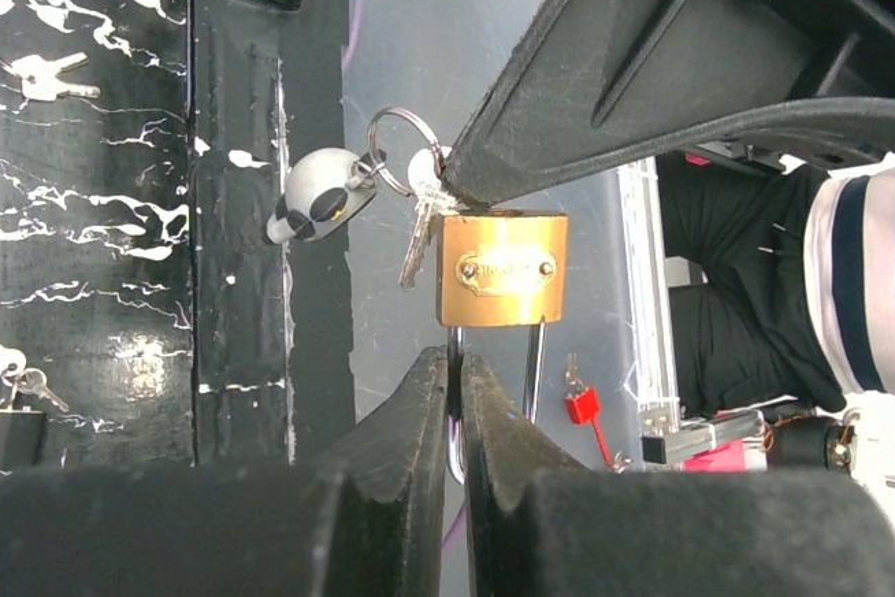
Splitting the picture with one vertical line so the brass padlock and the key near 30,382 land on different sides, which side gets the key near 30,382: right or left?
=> Left
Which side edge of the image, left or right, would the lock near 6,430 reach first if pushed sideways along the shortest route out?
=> Left
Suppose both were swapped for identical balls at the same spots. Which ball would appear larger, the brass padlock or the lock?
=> The brass padlock
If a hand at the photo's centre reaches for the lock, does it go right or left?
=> Left
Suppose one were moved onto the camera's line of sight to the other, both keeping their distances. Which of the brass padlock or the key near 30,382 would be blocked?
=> The key
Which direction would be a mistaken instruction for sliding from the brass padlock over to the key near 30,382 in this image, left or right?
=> Right
